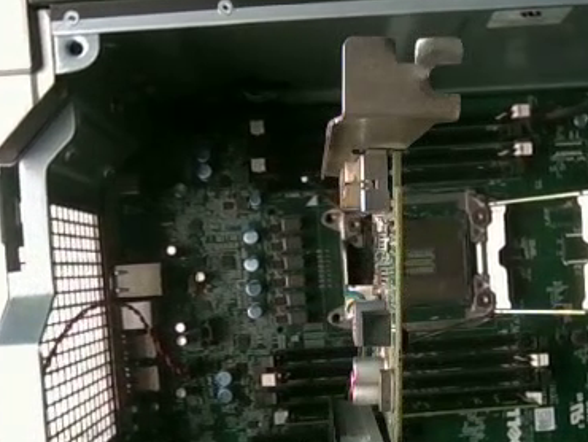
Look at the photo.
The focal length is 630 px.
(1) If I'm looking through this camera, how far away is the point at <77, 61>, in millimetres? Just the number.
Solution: 214
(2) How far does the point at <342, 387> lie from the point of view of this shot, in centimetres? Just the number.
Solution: 34.3
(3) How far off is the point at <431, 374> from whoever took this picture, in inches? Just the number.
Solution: 13.5
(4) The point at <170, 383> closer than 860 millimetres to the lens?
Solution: yes
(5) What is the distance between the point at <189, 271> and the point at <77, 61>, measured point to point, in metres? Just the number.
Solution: 0.163
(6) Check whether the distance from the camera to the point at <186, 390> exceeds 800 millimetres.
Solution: no
